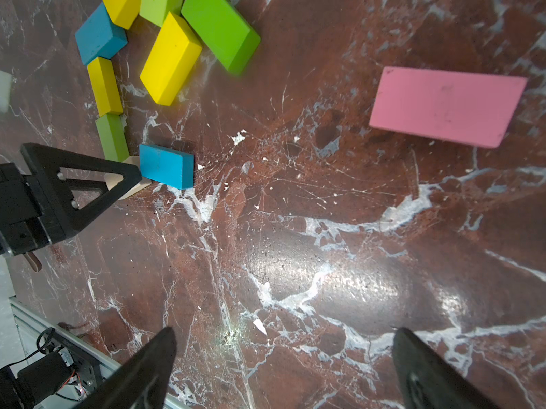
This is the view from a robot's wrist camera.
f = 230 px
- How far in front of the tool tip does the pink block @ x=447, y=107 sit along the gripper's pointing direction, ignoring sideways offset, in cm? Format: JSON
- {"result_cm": 6.1}
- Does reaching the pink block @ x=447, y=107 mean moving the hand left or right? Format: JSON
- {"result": "right"}
